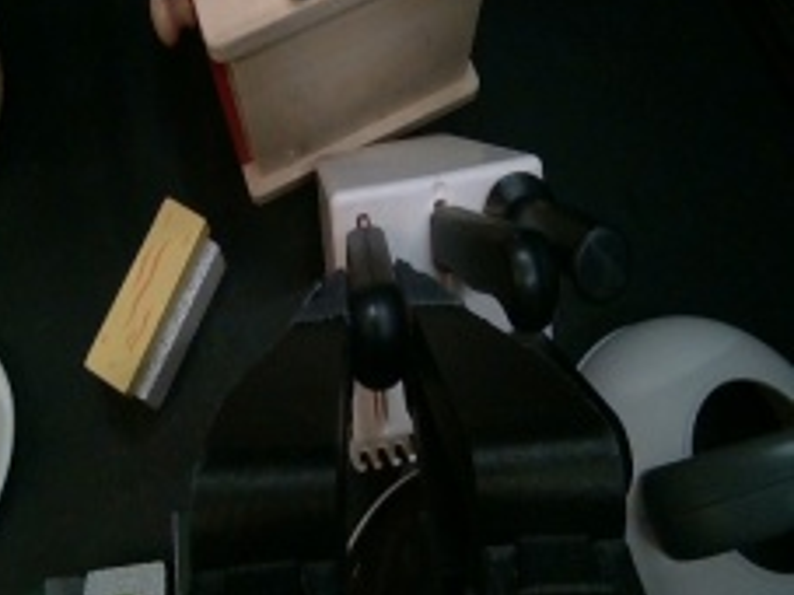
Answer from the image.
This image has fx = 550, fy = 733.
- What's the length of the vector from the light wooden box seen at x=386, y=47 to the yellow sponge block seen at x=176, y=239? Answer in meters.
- approx 0.128 m
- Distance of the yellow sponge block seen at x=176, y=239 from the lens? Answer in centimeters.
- It's roughly 27.7 cm from the lens.
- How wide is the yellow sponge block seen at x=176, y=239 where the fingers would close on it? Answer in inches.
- Probably around 1.0 in.
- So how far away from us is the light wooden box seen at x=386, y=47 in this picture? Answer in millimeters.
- 277 mm or so.
